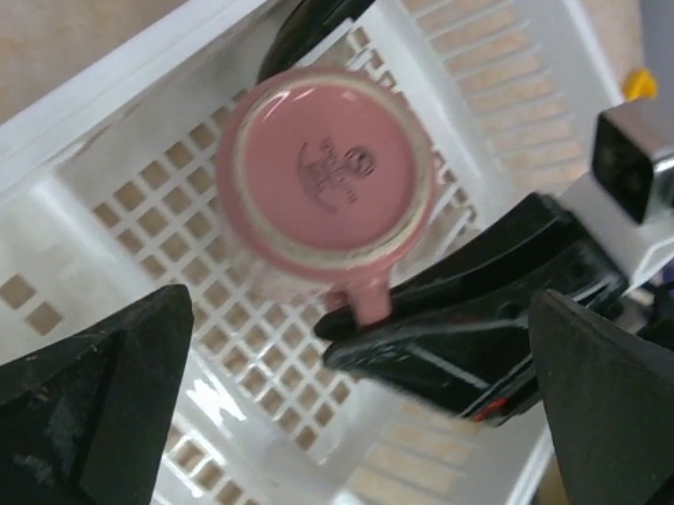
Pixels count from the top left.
Prompt: Fingers open to 5 centimetres. Is the pink cup too wide for them?
[A] No
[B] Yes
Response: B

Prompt: Someone wants to drag the dish rack at column 63, row 219 to the pink cup. Do they drag it right or left in the picture?
[A] right
[B] left
Response: A

